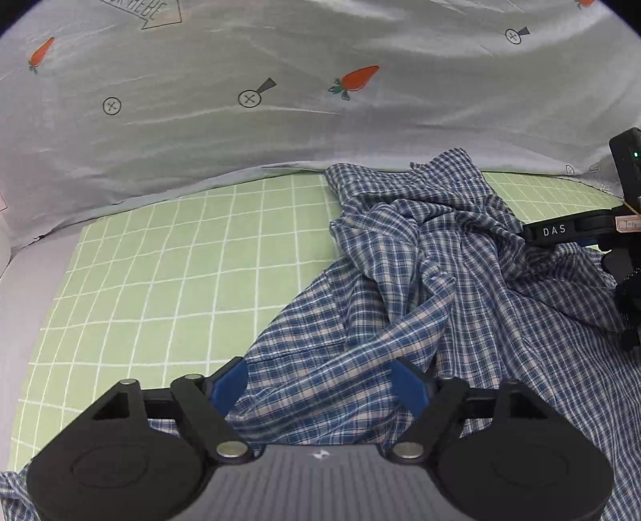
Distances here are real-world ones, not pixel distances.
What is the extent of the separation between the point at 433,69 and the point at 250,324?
397 millimetres

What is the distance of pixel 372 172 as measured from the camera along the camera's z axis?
316mm

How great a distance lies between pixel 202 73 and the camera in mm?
265

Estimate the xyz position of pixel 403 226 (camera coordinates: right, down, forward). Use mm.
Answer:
(71, -58, 248)

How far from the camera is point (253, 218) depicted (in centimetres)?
32.5

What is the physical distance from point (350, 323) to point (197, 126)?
317mm

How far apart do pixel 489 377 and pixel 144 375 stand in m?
0.26

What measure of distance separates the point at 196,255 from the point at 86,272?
0.16m

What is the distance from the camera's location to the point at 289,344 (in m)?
0.21

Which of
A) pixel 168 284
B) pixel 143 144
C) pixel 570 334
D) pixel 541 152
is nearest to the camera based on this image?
pixel 570 334

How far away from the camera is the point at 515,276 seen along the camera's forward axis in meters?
0.23

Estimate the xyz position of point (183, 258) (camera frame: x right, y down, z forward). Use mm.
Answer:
(-143, -38, 290)

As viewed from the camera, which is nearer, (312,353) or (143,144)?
(312,353)

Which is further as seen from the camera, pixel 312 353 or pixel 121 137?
pixel 121 137

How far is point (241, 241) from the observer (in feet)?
0.99

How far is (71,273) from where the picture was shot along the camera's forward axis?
292mm

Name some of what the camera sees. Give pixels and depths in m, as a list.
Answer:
- green checked sheet [180,261]: 0.288 m

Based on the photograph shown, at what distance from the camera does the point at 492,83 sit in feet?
1.03
